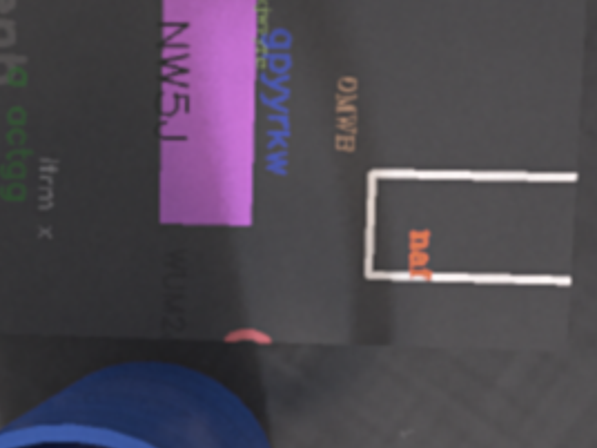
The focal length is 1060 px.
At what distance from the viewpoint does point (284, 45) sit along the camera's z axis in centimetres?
27.2

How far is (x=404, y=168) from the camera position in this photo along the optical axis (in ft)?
0.891

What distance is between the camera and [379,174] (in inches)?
10.69

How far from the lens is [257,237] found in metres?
0.271

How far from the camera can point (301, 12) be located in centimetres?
27.2

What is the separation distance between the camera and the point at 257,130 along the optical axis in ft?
0.892
